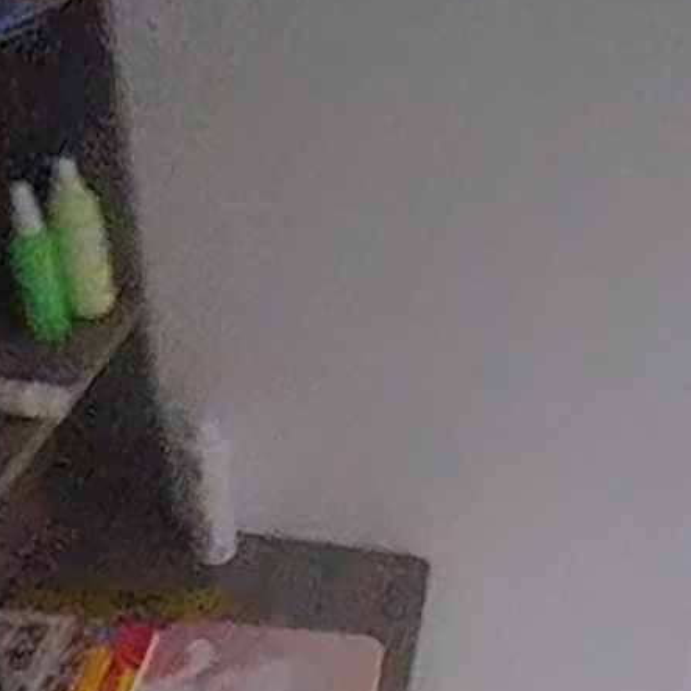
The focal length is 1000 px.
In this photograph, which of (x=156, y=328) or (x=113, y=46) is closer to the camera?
(x=113, y=46)

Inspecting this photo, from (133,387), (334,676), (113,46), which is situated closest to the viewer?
(113,46)

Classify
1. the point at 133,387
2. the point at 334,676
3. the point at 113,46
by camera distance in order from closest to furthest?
the point at 113,46 → the point at 334,676 → the point at 133,387

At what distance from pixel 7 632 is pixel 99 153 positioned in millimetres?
415

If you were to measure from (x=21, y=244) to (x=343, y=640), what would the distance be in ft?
1.39

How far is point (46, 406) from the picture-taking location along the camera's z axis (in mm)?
728

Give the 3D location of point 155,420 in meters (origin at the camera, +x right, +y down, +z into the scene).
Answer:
(-0.177, 0.070, 0.933)

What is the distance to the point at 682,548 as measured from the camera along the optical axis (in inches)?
36.67

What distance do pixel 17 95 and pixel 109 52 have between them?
7.3 centimetres

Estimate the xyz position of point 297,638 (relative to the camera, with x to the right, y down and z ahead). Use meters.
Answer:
(-0.043, 0.259, 0.868)

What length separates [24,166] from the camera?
756 millimetres

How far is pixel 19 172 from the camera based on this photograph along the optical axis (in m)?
0.75

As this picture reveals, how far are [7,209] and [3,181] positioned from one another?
0.85 inches

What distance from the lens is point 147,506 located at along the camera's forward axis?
94.7 cm

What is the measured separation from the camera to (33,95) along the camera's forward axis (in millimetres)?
741

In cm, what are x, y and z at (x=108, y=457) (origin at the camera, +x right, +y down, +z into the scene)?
(-22.1, 10.6, 93.8)

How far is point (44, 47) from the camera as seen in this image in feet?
2.36

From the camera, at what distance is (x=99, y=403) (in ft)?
3.04

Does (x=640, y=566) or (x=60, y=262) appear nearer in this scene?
(x=60, y=262)

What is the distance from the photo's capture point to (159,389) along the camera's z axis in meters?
0.92

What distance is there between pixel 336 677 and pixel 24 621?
0.917ft

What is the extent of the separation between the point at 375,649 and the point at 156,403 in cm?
29.9

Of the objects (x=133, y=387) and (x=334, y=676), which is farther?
(x=133, y=387)
